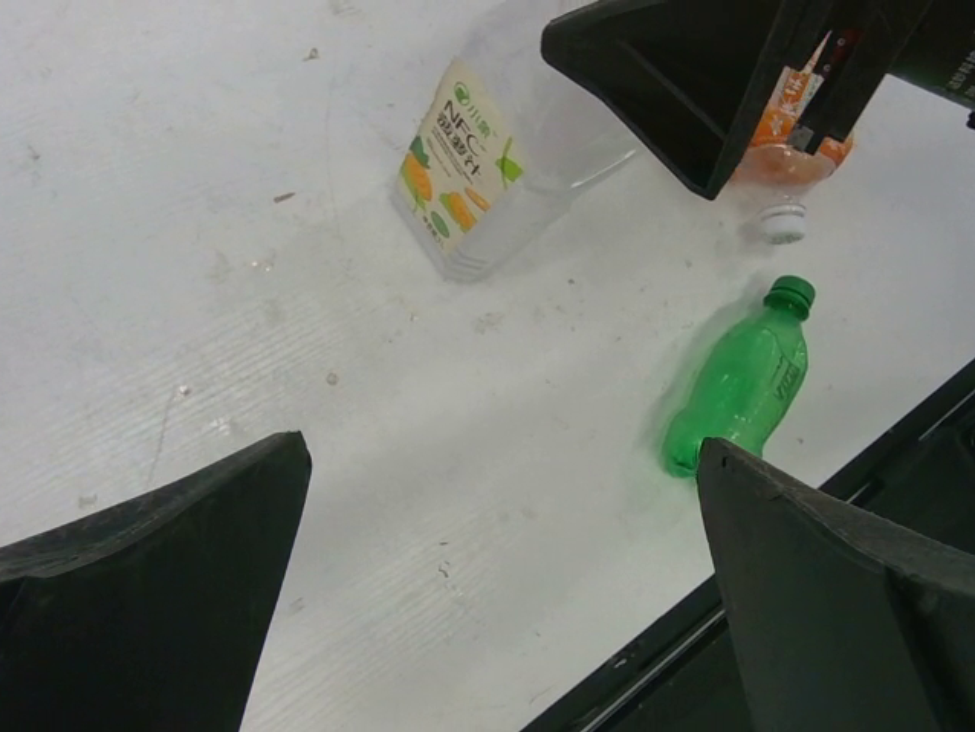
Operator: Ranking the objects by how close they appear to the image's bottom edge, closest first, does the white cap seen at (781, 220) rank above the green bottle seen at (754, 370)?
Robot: No
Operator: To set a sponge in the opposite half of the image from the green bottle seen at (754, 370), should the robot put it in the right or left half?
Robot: Left
